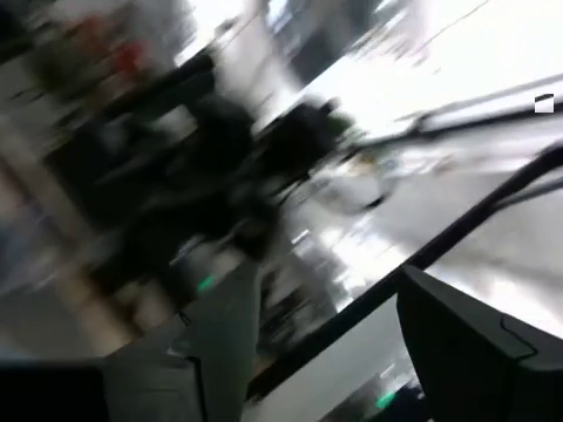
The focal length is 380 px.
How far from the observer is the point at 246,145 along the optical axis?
33.8 cm

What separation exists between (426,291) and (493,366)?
2.5 cm

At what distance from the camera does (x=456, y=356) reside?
7.1cm

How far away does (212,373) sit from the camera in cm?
6.4

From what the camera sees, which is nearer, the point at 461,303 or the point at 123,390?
the point at 123,390

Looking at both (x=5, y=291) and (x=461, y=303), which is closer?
(x=461, y=303)

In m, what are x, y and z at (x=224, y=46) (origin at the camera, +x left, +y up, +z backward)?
(0.386, 1.122, -2.605)

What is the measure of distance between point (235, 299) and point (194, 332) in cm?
1.6

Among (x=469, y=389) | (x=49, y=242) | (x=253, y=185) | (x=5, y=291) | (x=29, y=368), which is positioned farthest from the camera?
(x=49, y=242)

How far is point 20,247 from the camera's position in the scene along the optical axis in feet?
1.54

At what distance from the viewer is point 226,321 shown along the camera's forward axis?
0.07 meters

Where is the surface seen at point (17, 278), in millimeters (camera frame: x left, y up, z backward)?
(294, -75, -427)

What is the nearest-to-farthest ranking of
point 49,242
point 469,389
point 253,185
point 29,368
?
point 29,368
point 469,389
point 253,185
point 49,242

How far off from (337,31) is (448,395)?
8.292ft

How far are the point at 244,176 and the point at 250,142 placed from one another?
3.1cm

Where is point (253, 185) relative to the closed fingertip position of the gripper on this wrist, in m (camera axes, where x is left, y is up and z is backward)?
(0.038, 0.042, -0.228)

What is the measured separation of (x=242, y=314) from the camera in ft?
0.27

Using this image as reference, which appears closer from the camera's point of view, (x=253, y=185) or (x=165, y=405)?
(x=165, y=405)

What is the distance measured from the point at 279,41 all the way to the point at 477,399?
2663 millimetres

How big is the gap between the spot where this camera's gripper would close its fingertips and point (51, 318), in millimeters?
442

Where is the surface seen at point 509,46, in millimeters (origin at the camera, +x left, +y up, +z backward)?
(-868, 627, -1409)

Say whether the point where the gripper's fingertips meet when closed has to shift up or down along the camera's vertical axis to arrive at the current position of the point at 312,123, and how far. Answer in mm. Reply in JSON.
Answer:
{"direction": "up", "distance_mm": 100}

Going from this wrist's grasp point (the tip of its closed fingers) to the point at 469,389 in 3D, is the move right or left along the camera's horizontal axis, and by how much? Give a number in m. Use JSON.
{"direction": "right", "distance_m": 0.021}

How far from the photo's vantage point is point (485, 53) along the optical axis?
1494 millimetres

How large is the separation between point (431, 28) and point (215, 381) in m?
1.99

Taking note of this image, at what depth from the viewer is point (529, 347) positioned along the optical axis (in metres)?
0.06

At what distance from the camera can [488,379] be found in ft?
0.20
